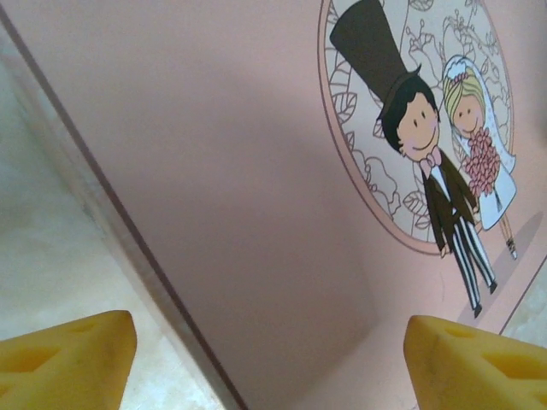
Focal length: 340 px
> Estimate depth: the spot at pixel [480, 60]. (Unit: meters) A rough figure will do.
around 0.14 m
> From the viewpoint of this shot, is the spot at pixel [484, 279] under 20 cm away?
yes
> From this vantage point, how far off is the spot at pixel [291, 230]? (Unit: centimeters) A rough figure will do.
around 9 cm
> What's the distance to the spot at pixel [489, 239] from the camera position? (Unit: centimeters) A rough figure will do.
around 14 cm
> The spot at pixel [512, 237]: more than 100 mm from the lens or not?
yes
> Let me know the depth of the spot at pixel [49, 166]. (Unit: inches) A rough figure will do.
around 5 in
